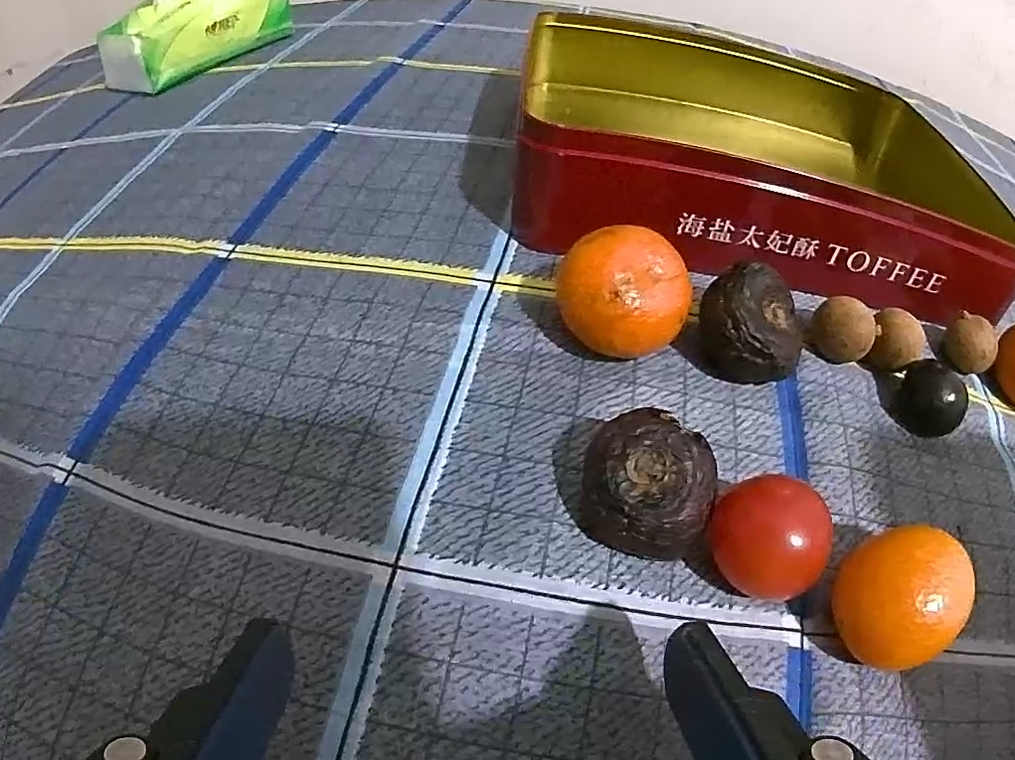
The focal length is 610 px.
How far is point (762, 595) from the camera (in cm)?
13.0
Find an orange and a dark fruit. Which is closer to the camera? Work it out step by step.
Orange: at (908, 588), depth ≈ 11.1 cm
Dark fruit: at (648, 498), depth ≈ 13.6 cm
Comparison: 11.1 < 13.6
Answer: orange
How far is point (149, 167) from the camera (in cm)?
26.4
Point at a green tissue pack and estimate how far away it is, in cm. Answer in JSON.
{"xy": [206, 14], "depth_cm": 31.7}
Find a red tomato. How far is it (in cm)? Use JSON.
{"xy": [769, 530], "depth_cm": 12.6}
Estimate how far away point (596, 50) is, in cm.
28.4
